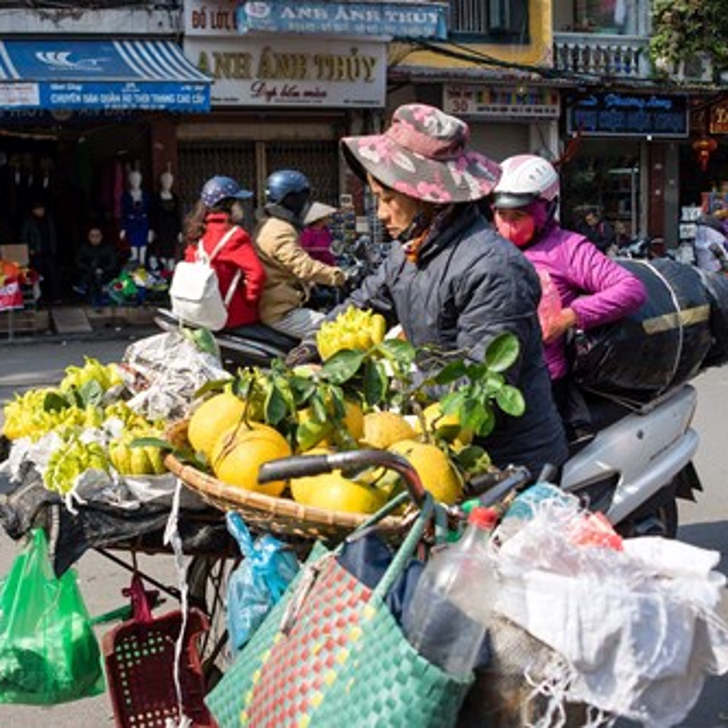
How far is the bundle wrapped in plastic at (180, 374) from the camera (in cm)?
366.4
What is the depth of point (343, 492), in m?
2.559
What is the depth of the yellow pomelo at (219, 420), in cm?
288.9
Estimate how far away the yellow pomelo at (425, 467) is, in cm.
262.3
